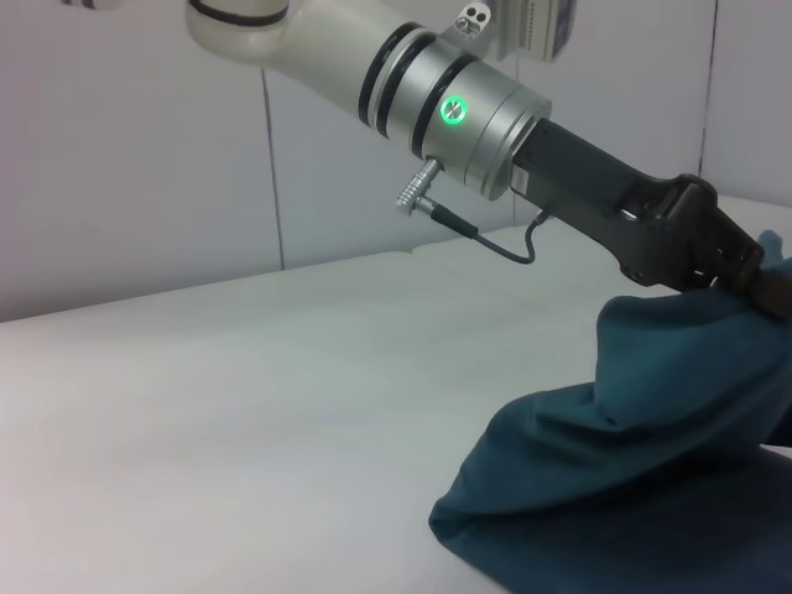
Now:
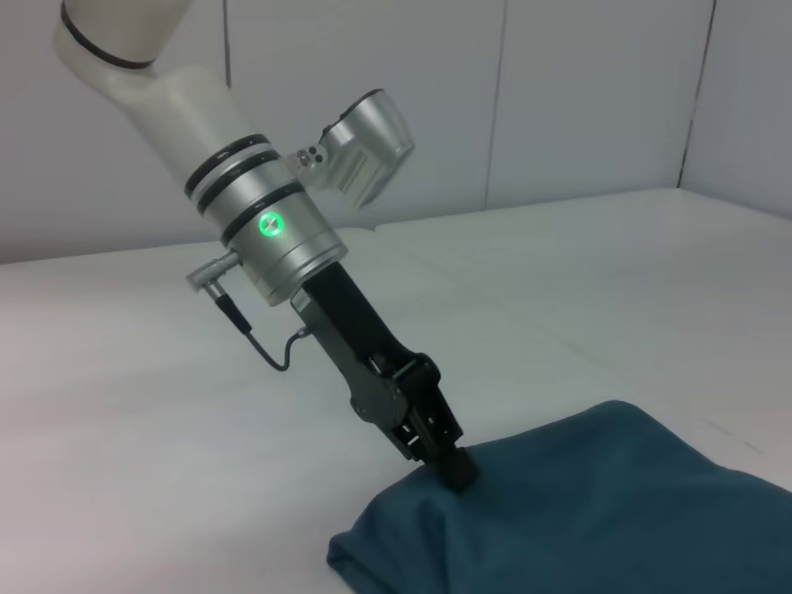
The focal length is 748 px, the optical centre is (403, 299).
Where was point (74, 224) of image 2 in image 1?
[140, 267]
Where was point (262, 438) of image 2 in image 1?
[341, 436]
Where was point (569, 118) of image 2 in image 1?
[587, 132]
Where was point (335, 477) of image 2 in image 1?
[412, 462]
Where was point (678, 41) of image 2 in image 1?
[684, 51]
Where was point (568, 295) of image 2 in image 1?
[603, 294]
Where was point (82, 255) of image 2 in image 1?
[148, 295]
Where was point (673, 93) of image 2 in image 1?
[684, 100]
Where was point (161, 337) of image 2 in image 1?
[234, 358]
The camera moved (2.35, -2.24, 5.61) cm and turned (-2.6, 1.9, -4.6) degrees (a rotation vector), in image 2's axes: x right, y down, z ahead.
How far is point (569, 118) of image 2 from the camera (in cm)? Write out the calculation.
Same point in image 1: (587, 132)
Lens distortion: small
Without the rotation = (587, 132) rotated by (2.6, -1.9, 4.6) degrees = (577, 112)
Disparity in x = 577 - 569 = 8 px, too small to triangulate
Depth by eye ~ 111.4 cm
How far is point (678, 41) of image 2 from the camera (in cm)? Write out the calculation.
Same point in image 1: (684, 51)
Lens distortion: small
Without the rotation = (684, 51) rotated by (2.6, -1.9, 4.6) degrees = (680, 39)
Disparity in x = 680 - 678 = 2 px, too small to triangulate
Depth by eye ~ 114.1 cm
